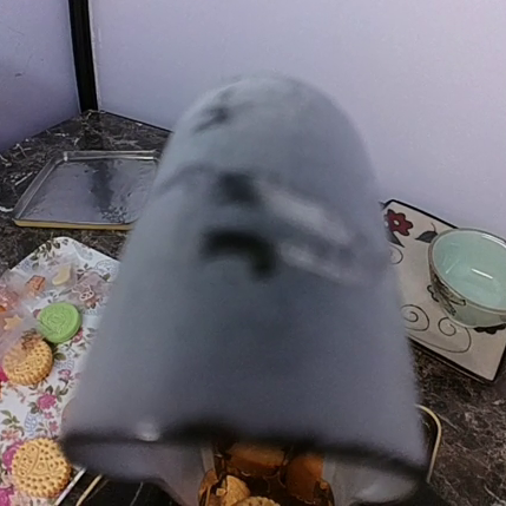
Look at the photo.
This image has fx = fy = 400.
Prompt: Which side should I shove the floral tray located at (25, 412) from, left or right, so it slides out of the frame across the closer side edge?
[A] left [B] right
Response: B

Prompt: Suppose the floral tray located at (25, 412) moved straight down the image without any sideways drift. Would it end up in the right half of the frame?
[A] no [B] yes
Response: A

